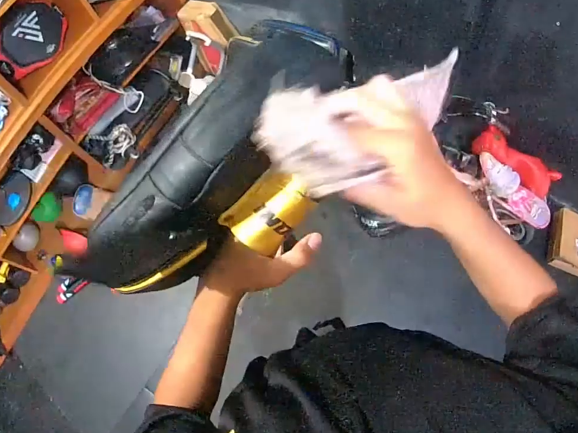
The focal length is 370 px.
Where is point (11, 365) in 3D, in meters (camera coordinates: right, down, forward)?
(-1.527, 0.928, 1.523)

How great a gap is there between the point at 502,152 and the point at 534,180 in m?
0.205

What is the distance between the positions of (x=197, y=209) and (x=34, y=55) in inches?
55.29

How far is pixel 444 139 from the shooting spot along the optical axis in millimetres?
1460

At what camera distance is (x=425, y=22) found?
1062 millimetres

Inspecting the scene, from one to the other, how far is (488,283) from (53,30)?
1690 mm

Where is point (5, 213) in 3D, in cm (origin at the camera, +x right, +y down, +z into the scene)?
(-139.2, 1.8, 141.4)

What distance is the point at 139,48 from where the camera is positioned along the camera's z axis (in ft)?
5.615

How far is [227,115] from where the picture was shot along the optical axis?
0.304 m

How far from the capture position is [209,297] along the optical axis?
0.398 metres

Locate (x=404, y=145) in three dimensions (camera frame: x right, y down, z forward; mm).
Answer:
(97, -57, 290)

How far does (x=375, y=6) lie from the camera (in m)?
1.111

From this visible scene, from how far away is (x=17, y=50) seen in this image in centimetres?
108.3

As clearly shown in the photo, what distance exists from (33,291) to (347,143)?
6.685ft

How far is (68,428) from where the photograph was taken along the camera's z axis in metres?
1.599

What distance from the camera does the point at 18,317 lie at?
62.06 inches

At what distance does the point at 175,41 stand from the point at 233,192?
6.009 ft
